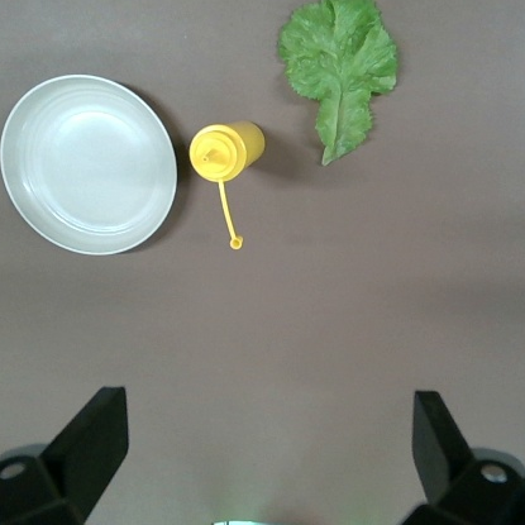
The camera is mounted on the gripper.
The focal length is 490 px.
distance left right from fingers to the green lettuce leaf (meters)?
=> right: 0.043
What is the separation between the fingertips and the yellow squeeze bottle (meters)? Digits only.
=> 0.262
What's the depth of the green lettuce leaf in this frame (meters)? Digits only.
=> 0.497
